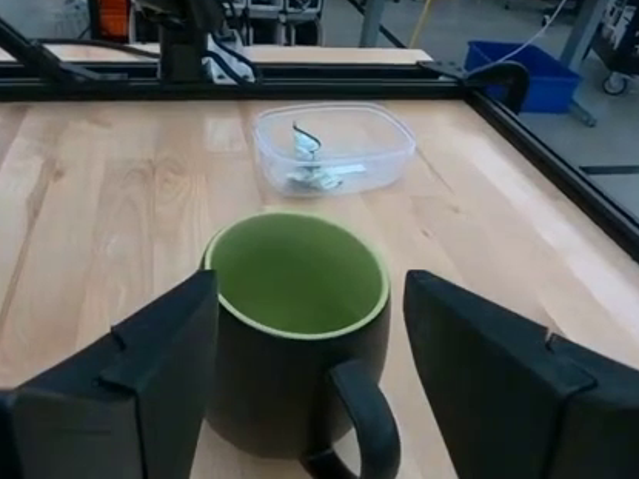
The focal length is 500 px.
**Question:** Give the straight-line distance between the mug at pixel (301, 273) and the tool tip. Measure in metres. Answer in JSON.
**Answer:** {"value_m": 0.159}

